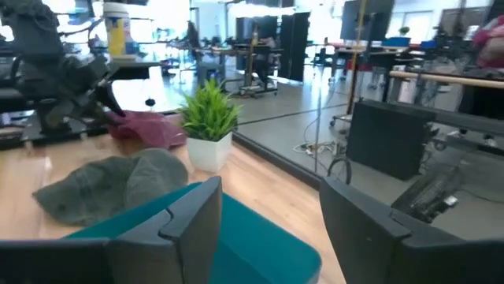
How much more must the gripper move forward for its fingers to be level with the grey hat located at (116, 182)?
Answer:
249 millimetres or so.
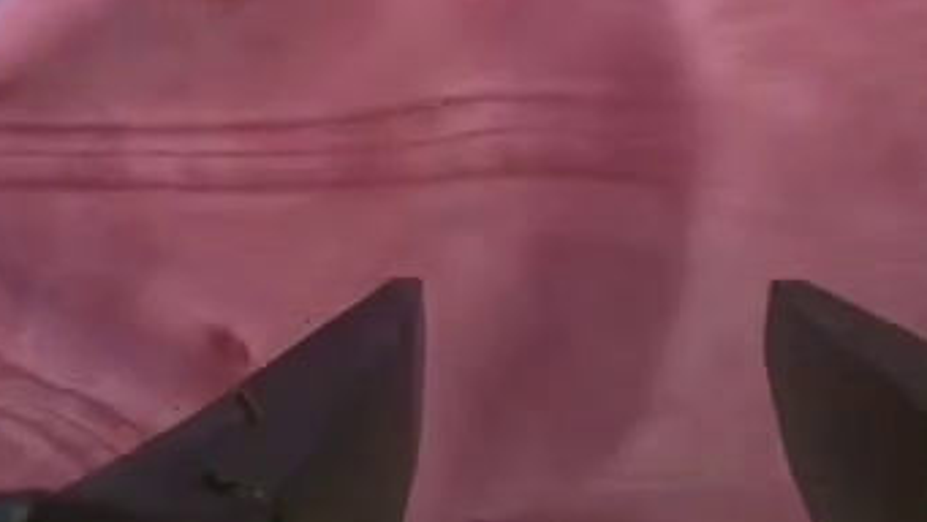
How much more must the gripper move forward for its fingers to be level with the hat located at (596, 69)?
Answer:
42 millimetres or so.
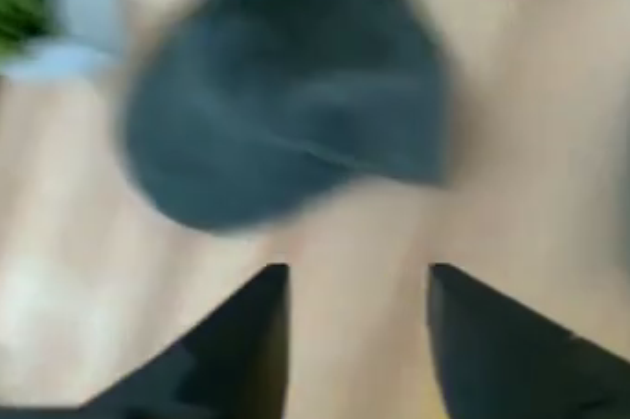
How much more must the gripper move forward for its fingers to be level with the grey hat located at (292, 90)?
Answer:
214 millimetres or so.
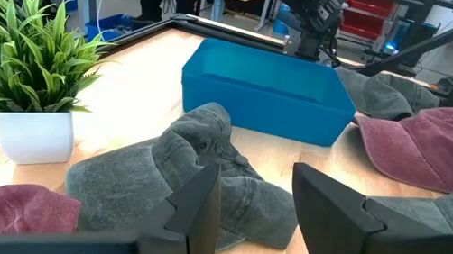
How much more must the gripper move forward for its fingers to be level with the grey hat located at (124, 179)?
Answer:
142 millimetres or so.
